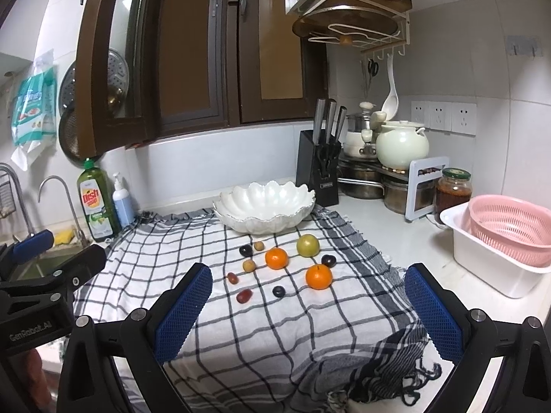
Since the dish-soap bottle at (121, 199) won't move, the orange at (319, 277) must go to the left in the image to meet it.
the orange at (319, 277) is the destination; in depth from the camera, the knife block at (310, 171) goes closer
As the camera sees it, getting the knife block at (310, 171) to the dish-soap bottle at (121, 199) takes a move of 57.6cm left, 8.1cm down and 13.6cm back.
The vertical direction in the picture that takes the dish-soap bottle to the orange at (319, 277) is down.
